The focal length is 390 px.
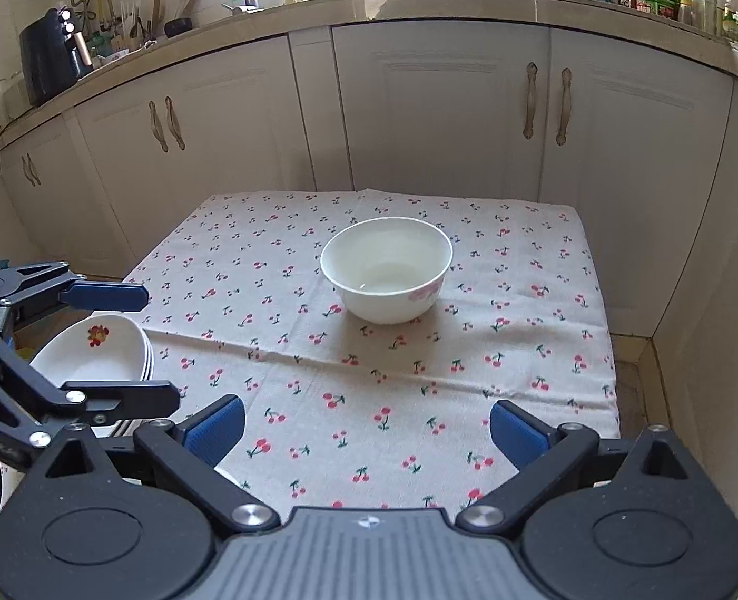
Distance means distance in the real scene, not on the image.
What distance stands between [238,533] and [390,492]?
197 millimetres

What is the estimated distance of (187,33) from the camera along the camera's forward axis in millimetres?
579

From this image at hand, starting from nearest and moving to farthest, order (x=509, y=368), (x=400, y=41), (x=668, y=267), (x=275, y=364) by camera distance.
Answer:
1. (x=509, y=368)
2. (x=275, y=364)
3. (x=400, y=41)
4. (x=668, y=267)

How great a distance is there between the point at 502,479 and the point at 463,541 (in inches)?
7.95

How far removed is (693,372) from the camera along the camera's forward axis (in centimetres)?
59.1

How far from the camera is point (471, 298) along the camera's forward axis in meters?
0.346

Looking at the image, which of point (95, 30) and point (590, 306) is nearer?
point (590, 306)

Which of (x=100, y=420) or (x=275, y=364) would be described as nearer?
(x=100, y=420)

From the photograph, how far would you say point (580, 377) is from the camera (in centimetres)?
26.5

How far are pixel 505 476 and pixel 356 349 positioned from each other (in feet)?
0.509

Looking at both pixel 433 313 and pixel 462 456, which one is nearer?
pixel 462 456

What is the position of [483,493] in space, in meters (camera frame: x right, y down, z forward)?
(0.070, 0.118, 0.212)

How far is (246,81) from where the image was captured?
2.227 ft

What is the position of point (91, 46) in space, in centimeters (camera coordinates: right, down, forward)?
(-111.1, -103.1, 102.8)

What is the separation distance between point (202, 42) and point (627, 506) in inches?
33.17

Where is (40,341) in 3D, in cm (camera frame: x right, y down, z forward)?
(-136.2, 15.9, 119.5)

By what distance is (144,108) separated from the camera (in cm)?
76.5

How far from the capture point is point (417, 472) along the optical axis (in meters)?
0.232

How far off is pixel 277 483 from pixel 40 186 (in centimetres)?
154.3

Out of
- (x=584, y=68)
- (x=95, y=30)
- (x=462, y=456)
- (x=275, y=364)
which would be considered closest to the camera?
(x=462, y=456)

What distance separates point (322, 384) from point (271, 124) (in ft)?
2.089

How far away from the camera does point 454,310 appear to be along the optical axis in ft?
1.111

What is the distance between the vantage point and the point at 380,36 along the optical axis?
0.567 meters
